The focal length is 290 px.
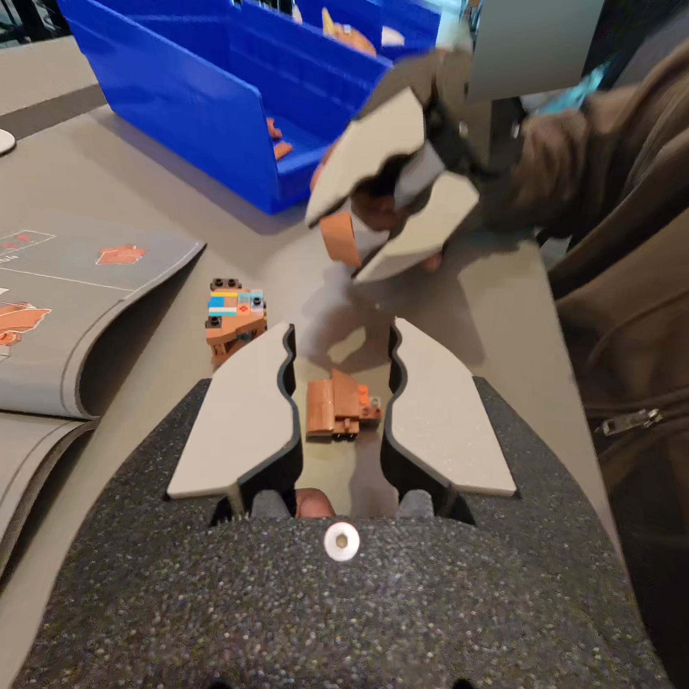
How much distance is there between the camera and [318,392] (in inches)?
7.06

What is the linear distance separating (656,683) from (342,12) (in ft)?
3.062

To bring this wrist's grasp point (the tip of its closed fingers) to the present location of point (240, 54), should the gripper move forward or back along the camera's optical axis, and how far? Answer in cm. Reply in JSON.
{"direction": "forward", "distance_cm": 25.8}

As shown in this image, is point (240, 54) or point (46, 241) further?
point (240, 54)

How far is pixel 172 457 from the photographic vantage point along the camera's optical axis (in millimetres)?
68

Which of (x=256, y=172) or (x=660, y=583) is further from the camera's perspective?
(x=256, y=172)

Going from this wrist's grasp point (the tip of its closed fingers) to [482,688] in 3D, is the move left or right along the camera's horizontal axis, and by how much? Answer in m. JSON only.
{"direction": "right", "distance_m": 0.018}

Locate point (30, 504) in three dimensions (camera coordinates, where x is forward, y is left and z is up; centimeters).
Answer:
(12.3, 13.4, -6.8)

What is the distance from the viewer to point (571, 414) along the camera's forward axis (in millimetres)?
224

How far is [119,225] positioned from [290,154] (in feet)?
0.733

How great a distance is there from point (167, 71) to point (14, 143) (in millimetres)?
174

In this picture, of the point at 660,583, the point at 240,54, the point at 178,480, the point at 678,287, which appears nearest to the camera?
the point at 178,480

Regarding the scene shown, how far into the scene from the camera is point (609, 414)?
21.3 centimetres

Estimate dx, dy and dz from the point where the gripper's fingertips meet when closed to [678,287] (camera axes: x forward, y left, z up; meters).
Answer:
(0.047, -0.221, 0.028)

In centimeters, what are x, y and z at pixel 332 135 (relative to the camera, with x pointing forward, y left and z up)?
(39.3, 1.6, 28.4)

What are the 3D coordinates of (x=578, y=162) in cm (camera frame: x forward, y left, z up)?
(28.9, -23.4, 18.2)

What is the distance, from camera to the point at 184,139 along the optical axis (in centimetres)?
29.3

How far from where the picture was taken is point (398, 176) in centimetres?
19.5

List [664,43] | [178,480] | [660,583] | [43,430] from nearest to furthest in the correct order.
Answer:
[178,480]
[43,430]
[660,583]
[664,43]

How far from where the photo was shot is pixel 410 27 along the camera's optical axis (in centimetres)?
69.9

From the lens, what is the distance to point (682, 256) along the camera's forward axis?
194mm

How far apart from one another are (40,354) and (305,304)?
0.155 m

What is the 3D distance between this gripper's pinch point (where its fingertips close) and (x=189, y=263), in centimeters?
16.7

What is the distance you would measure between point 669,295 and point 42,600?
0.376m

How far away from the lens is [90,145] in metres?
0.303

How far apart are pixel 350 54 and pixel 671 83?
0.299 metres

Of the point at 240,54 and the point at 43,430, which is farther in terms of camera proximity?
the point at 240,54
